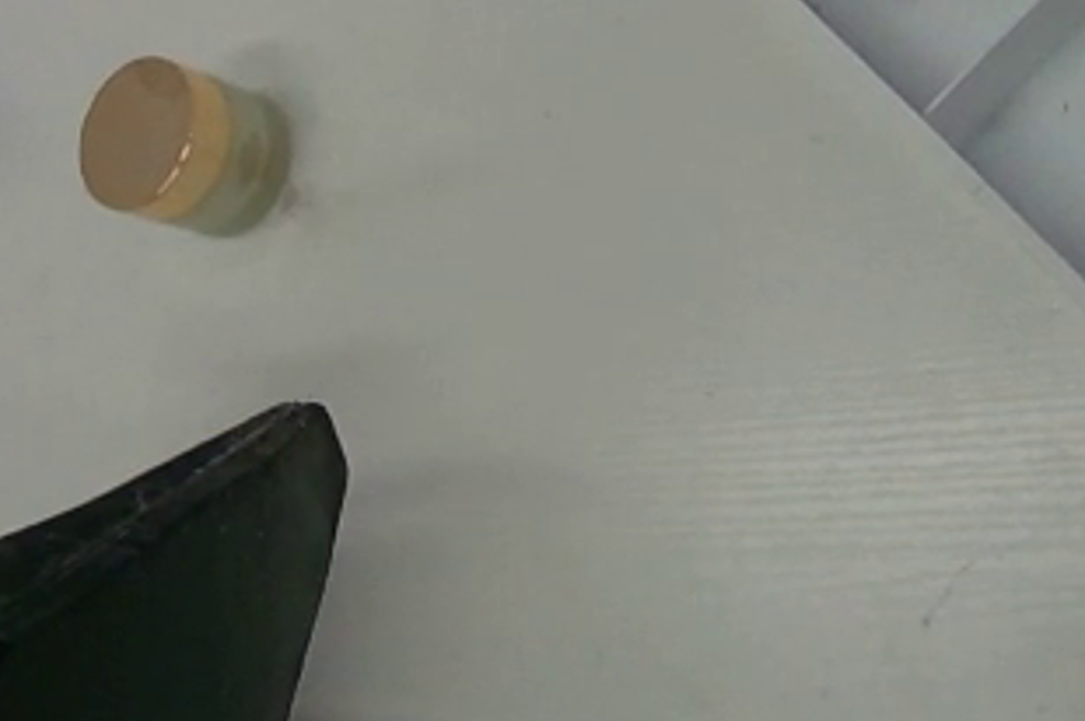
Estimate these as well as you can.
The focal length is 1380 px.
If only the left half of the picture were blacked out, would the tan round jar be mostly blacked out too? yes
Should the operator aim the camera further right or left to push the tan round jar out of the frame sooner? right
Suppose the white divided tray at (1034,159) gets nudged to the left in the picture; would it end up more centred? yes
